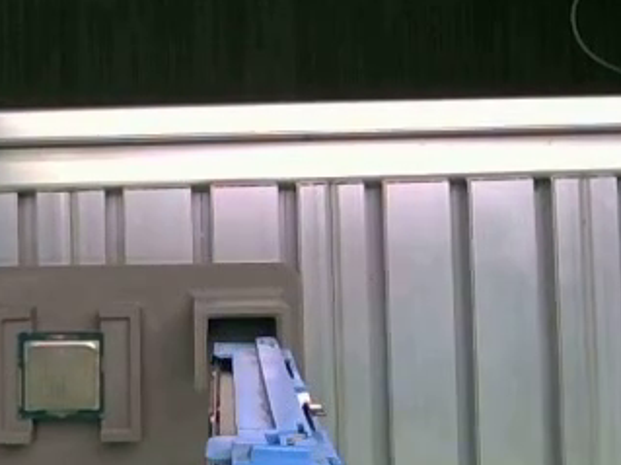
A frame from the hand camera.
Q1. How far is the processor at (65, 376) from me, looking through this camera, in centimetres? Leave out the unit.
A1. 32.1

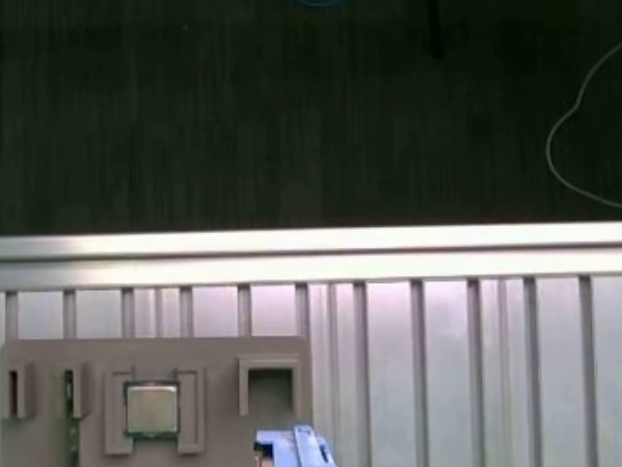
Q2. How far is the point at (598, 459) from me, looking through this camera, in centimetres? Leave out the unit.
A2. 47.9

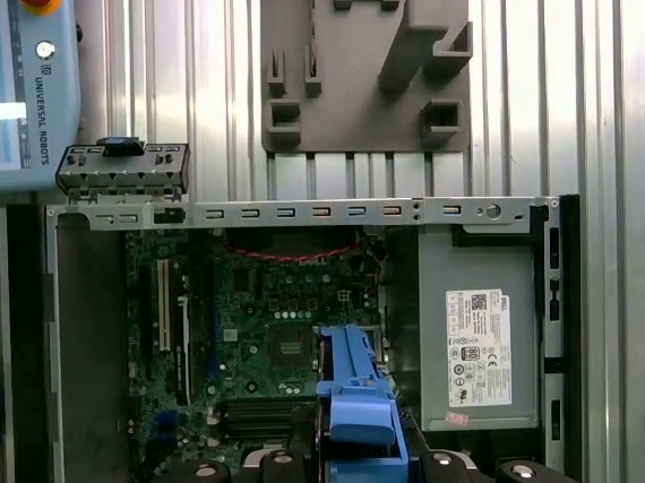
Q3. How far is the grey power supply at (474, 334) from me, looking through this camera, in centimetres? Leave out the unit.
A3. 29.3

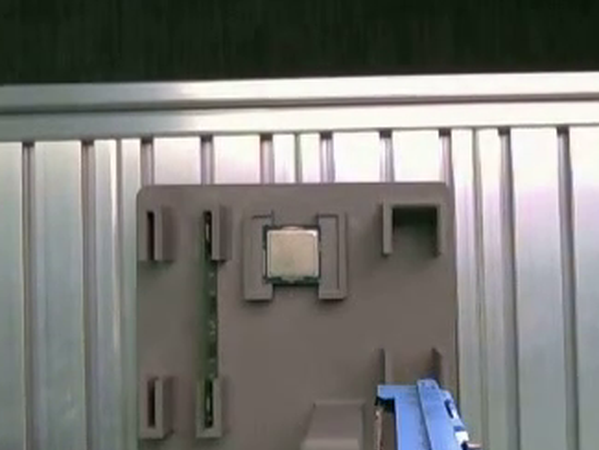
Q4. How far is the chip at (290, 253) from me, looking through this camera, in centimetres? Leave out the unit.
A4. 46.4

